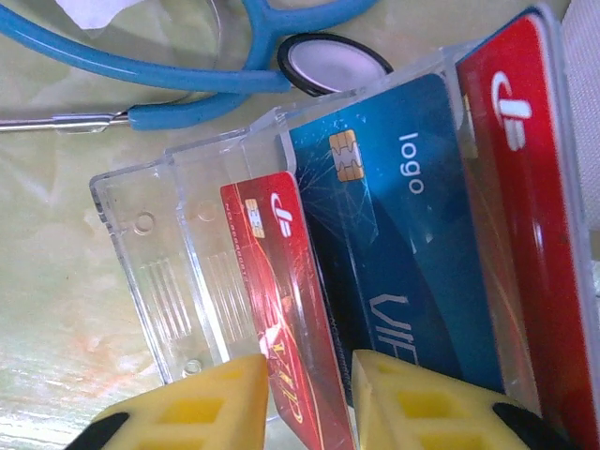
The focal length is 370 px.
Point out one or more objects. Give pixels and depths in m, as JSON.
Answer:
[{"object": "stethoscope", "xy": [217, 79], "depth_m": 0.127}, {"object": "glossy red VIP card", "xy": [282, 282], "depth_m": 0.091}, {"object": "blue card", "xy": [394, 235], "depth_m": 0.077}]

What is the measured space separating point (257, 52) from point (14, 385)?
153mm

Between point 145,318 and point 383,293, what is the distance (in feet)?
0.336

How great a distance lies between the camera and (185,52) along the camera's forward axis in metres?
0.136

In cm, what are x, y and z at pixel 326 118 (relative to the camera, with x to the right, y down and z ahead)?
(0.5, -2.4, 8.3)

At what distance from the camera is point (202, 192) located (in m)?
0.143

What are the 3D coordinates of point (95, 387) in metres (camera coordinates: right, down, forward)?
(-0.081, 0.063, 0.141)

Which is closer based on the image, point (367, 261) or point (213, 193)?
point (367, 261)

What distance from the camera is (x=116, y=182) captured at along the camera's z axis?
0.136m

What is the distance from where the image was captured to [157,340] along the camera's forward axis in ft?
0.476

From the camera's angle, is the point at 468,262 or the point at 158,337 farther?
the point at 158,337

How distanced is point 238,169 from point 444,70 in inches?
3.73

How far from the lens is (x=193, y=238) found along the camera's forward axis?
14.5 cm

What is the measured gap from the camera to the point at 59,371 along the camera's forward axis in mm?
137

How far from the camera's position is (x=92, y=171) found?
0.439 ft

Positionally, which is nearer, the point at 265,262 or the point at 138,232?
the point at 265,262

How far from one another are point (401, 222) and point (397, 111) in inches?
0.87

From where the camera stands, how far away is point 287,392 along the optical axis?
10.4 centimetres
